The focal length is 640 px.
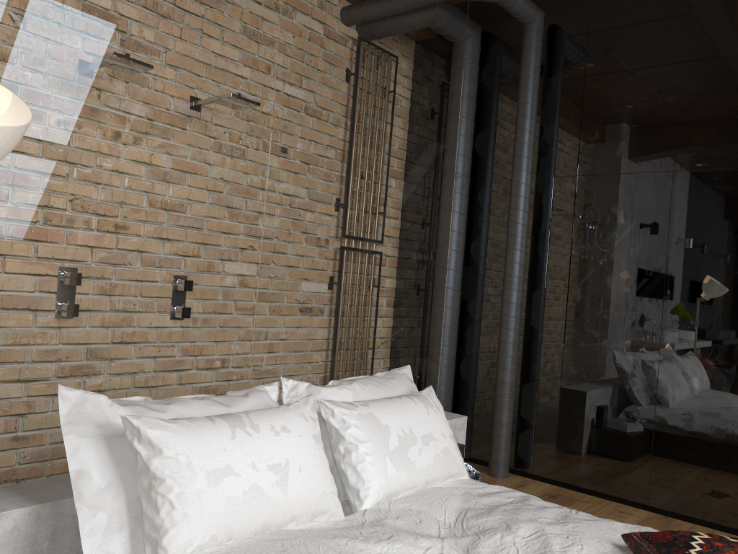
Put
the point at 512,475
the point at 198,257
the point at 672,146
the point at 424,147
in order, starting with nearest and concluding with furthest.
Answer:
the point at 198,257, the point at 424,147, the point at 672,146, the point at 512,475

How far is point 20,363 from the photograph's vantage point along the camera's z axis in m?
1.93

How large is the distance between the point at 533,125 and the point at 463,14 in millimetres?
893

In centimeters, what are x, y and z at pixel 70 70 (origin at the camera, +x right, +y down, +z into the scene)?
(-93, -64, 199)

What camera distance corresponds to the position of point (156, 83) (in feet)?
7.29

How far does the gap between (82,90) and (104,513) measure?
4.19 feet

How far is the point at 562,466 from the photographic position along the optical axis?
4.12 meters

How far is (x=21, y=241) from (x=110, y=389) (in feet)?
1.86

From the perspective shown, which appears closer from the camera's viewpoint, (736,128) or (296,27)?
(296,27)

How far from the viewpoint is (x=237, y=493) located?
180 cm

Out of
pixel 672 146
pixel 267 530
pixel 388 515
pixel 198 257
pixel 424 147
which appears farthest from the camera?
pixel 672 146

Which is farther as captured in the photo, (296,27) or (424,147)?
(424,147)

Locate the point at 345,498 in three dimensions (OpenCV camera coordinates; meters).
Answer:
(-0.09, 0.83, 2.40)

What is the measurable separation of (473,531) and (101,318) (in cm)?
142

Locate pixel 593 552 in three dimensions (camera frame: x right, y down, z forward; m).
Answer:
(0.69, 0.85, 1.97)

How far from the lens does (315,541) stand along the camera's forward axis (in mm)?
1821

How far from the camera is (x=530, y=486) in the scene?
4.02 metres

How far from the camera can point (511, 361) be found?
4152 mm

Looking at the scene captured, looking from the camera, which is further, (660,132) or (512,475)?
(512,475)

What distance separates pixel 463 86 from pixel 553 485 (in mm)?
2761

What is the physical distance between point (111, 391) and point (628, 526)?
186 cm

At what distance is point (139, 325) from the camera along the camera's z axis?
2.22m

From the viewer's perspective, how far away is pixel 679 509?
367 centimetres
